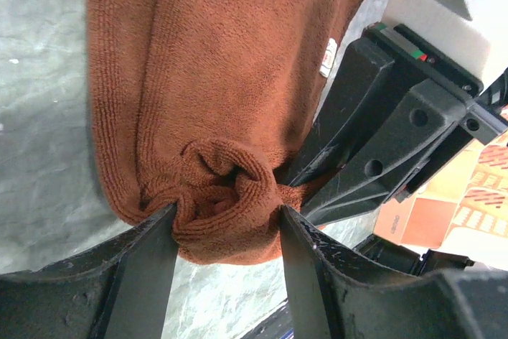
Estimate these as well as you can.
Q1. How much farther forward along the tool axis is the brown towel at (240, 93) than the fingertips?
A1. 0.055 m.

